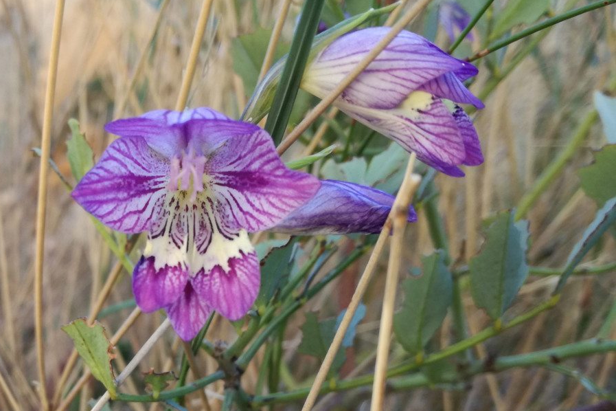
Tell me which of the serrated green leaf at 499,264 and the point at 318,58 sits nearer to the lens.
point at 318,58
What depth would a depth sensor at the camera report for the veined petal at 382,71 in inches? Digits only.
5.9
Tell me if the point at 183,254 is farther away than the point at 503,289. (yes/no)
No.
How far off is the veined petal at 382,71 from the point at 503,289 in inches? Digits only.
2.1
